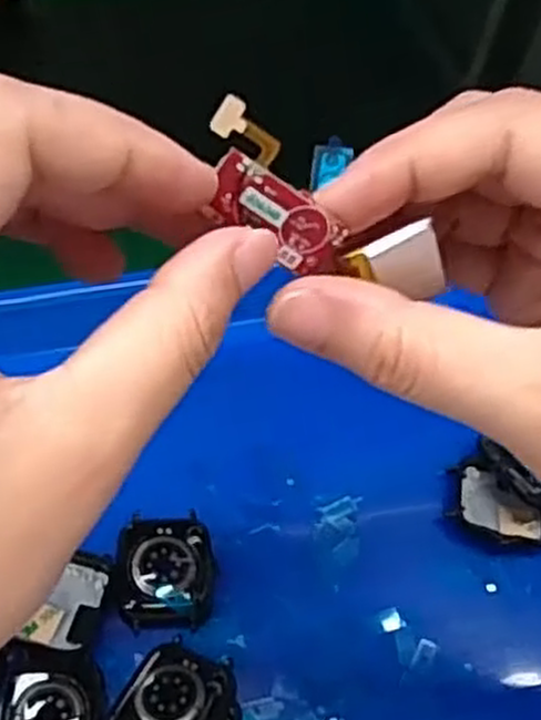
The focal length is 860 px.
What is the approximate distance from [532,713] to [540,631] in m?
0.03

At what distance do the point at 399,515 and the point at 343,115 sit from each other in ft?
7.44

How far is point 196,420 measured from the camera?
368 mm

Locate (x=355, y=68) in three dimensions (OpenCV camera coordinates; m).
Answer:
(0.223, -0.777, 2.388)

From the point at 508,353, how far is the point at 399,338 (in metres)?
0.02

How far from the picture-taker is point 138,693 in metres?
0.30

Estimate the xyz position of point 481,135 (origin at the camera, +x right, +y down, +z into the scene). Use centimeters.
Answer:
(4.0, -4.2, 16.8)

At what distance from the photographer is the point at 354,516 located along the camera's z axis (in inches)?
14.38

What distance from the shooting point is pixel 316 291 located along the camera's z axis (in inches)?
6.68

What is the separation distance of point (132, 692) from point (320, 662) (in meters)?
0.07

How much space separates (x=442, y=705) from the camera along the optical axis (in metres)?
0.33

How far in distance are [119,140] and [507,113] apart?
0.241 feet

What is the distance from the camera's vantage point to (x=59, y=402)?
136 mm

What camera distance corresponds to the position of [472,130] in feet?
0.55

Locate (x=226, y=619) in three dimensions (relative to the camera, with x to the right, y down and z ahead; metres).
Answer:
(-0.018, 0.103, 0.333)

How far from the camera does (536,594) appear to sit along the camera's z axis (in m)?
0.35

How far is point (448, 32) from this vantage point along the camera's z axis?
218.6 centimetres
